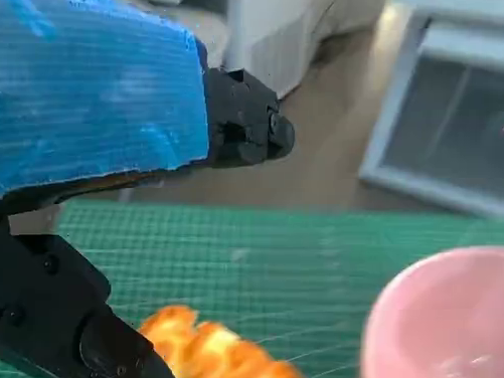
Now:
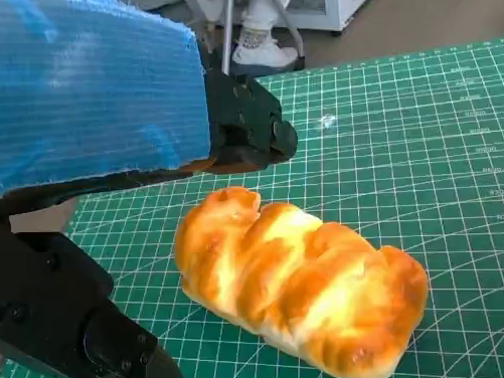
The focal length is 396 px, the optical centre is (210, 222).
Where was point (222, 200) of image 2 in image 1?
[171, 315]
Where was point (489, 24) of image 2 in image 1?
[340, 159]
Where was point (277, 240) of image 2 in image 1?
[210, 353]
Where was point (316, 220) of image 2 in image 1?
[236, 339]
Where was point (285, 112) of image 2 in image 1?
[206, 238]
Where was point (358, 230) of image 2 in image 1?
[258, 343]
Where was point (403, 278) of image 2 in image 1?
out of view
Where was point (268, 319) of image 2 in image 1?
out of view
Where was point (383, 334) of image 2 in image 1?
out of view
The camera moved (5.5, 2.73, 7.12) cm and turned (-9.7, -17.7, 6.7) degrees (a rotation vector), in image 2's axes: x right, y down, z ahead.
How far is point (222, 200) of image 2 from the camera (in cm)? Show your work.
Same point in image 1: (171, 315)
Lens distortion: small
With the camera's turn undone = (171, 315) rotated by (9.7, 17.7, -6.7) degrees = (301, 244)
Disparity in x = 301 − 222 = 79 px
Pixels from centre = 301 − 210 = 91 px
Depth = (focal length × move right − pixels from centre × move ahead) / disparity = (396 × 5.5 − 91 × 7.12) / 79 = (2178 − 647.92) / 79 = 1530.08 / 79 = 19.4 cm
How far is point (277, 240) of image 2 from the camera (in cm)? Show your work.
Same point in image 1: (210, 353)
Lens distortion: small
With the camera's turn undone = (210, 353) rotated by (9.7, 17.7, -6.7) degrees = (346, 278)
Disparity in x = 346 − 277 = 69 px
Pixels from centre = 346 − 210 = 136 px
Depth = (focal length × move right − pixels from centre × move ahead) / disparity = (396 × 5.5 − 136 × 7.12) / 69 = (2178 − 968.32) / 69 = 1209.68 / 69 = 17.5 cm
